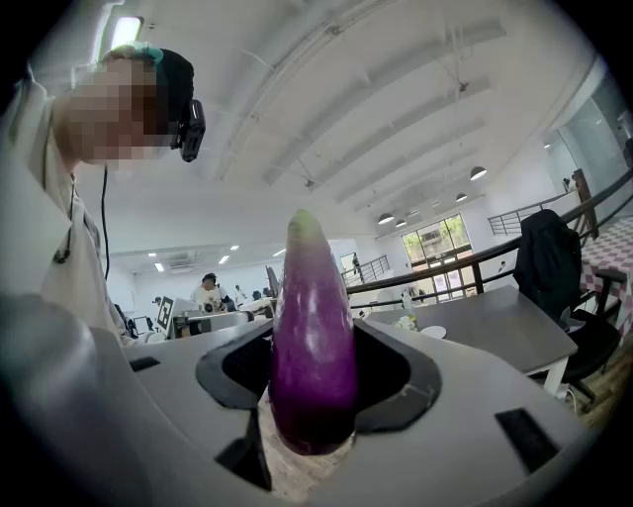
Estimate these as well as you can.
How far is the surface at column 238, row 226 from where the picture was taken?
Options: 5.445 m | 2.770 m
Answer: 2.770 m
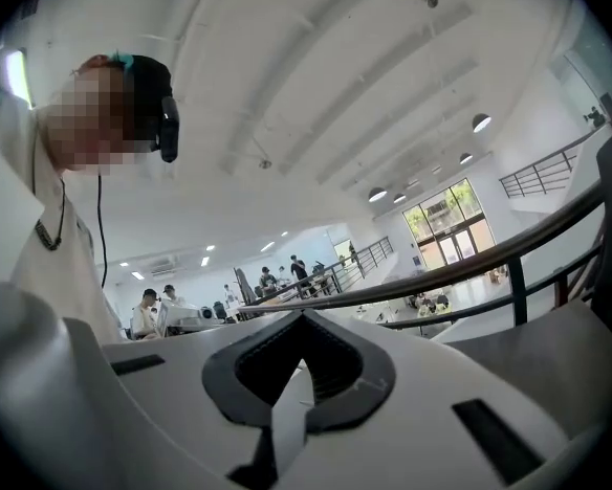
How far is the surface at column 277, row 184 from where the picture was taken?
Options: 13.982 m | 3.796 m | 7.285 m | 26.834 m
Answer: 3.796 m
